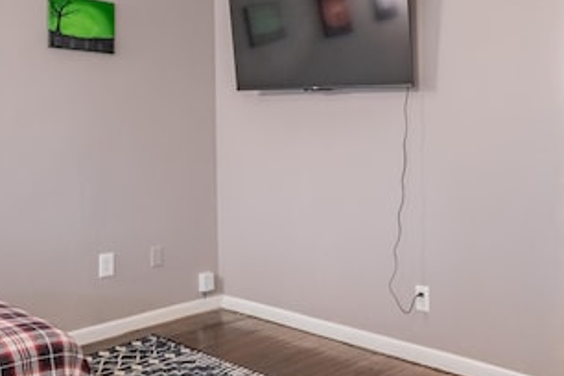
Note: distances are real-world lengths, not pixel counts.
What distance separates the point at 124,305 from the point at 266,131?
123 cm

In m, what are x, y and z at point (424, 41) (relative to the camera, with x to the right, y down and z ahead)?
(0.67, -0.69, 3.01)

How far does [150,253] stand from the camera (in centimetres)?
389

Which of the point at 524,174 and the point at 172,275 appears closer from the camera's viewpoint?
the point at 524,174

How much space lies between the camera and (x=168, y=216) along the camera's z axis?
3.96 m

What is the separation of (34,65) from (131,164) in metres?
0.72

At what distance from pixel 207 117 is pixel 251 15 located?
77cm

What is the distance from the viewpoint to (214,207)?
13.7 feet

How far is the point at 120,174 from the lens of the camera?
12.2ft

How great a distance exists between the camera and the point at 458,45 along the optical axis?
2.88m

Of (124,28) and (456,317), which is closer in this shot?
(456,317)

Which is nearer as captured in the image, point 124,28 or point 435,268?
point 435,268

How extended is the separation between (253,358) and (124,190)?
1.17 meters

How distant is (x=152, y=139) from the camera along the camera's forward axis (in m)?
3.85

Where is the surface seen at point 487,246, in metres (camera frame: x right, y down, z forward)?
(0.92, 0.26, 2.88)

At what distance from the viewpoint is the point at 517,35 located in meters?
2.67

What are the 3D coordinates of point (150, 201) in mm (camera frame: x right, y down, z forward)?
(-727, 71, 3870)

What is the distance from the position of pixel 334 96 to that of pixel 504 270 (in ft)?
4.21

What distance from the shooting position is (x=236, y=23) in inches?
146

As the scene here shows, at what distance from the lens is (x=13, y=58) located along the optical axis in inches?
130

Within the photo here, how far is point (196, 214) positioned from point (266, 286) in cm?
61
